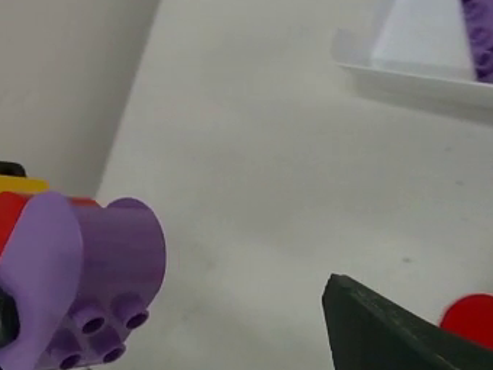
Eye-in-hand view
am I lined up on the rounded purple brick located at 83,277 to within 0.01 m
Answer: No
